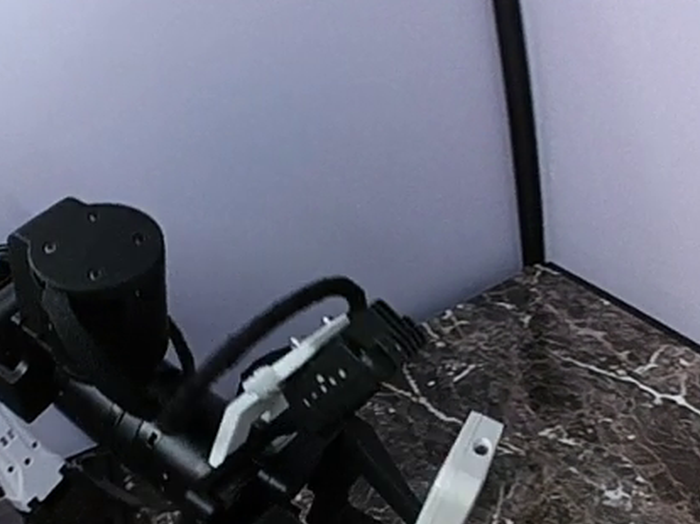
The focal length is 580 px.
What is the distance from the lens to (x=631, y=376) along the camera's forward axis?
647 millimetres

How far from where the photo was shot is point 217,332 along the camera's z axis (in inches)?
29.57

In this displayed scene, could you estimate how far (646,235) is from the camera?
2.336 ft

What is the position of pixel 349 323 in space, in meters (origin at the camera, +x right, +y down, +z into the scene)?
(0.000, 0.021, 0.199)

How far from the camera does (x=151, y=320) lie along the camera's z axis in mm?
227

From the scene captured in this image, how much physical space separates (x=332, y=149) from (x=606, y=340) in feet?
1.45

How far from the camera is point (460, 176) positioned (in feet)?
2.81

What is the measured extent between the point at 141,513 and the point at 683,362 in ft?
2.27

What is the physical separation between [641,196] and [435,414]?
0.40m

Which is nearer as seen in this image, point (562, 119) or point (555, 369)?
point (555, 369)

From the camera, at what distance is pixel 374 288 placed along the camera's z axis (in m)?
0.85

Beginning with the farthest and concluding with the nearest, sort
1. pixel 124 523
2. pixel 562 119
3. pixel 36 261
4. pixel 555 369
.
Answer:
1. pixel 562 119
2. pixel 555 369
3. pixel 124 523
4. pixel 36 261

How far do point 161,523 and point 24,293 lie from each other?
472 millimetres

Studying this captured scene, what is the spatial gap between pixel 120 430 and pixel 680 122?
65.5 cm

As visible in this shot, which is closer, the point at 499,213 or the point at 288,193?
the point at 288,193

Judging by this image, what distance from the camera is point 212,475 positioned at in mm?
206

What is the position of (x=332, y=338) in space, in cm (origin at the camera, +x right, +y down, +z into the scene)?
(-0.6, 2.6, 19.8)

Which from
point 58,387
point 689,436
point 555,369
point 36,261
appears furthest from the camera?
point 555,369

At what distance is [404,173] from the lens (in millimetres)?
810

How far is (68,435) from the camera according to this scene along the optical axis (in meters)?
0.68

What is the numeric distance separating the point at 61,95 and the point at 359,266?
460mm

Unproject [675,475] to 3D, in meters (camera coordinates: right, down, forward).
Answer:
(0.337, 0.220, 0.506)
